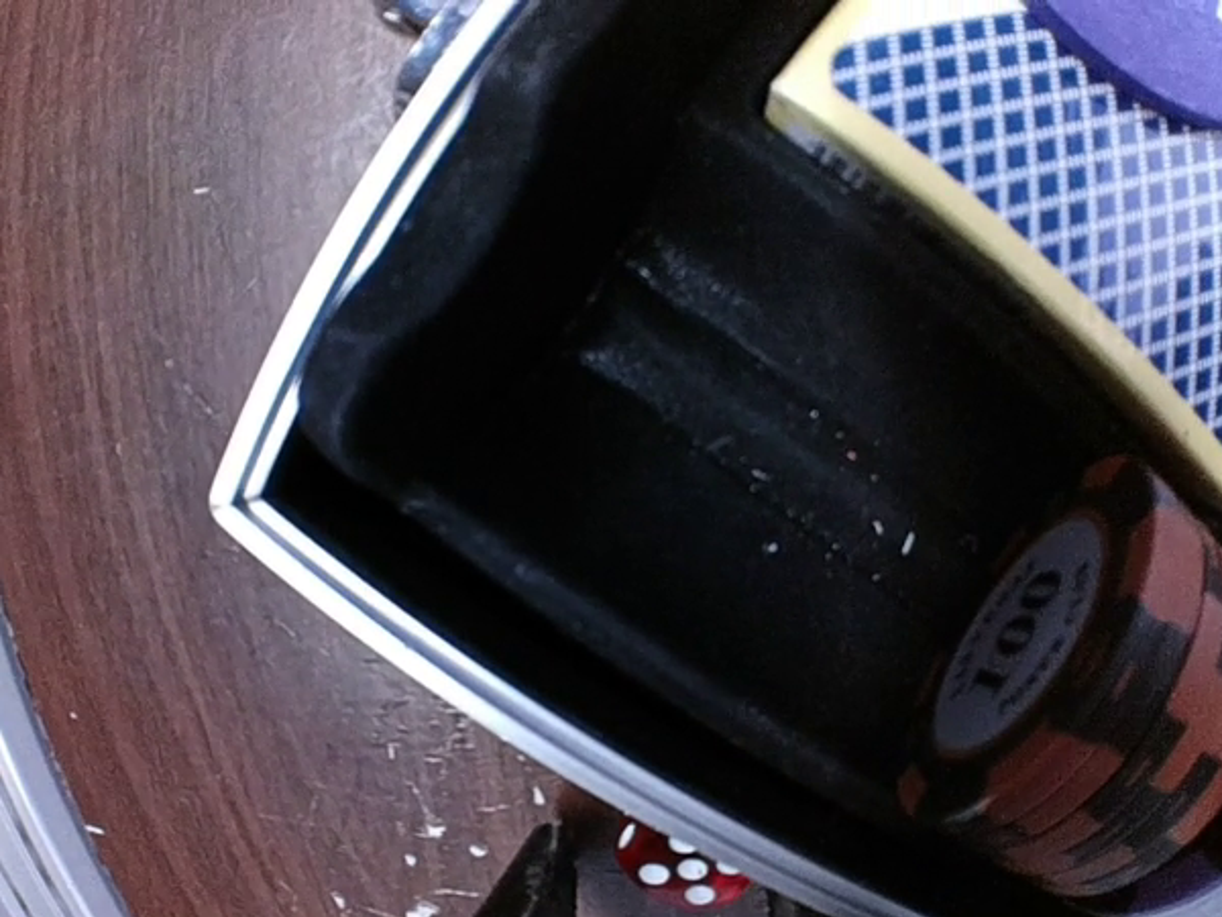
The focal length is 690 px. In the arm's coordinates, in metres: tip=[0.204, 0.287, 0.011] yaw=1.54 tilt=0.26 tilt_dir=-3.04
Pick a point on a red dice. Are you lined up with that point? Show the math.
Red dice: pixel (667, 867)
Where the gripper would land: (673, 853)
Offset right in the picture ≈ 0.001 m
Offset up in the picture ≈ 0.010 m (measured in the arm's xy plane; from this camera angle, the point appears below the landing spot)
Picture right, in the arm's axes = (cos(yaw), sin(yaw)) = (cos(1.54), sin(1.54)) = (0.031, 1.000)
Picture up, in the arm's axes = (-sin(yaw), cos(yaw)) = (-1.000, 0.031)
Move = offset right × picture right + offset up × picture up = 0.001 × (0.031, 1.000) + 0.010 × (-1.000, 0.031) = (-0.010, 0.001) m
Goal = tip + move = (0.204, 0.287) + (-0.010, 0.001) = (0.194, 0.288) m
Length of the move = √((-0.010)² + 0.001²) = 0.010 m
Lined up (within 0.02 m)? 0.010 < 0.02, so yes
